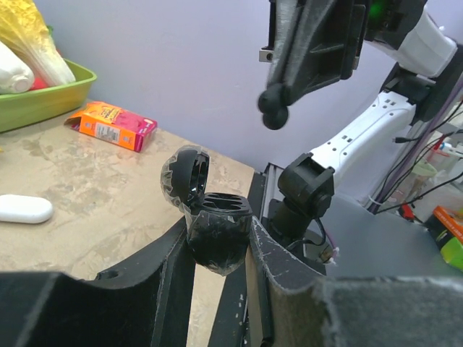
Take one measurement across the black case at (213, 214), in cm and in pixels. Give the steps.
Physical span ≈ 5.0 cm
Opposite edges: (182, 146), (237, 266)
Span in pixels = √((237 − 182)² + (266 − 146)²) = 132 px
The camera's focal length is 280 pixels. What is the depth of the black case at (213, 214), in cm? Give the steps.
Distance from the camera = focal length × physical span ÷ span in pixels = 280 × 5.0 ÷ 132 = 10.6 cm
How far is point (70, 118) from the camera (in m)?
0.58
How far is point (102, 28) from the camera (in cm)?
69.8
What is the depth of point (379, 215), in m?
0.76
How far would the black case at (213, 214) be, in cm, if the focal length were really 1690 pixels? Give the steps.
Distance from the camera = focal length × physical span ÷ span in pixels = 1690 × 5.0 ÷ 132 = 64.0 cm
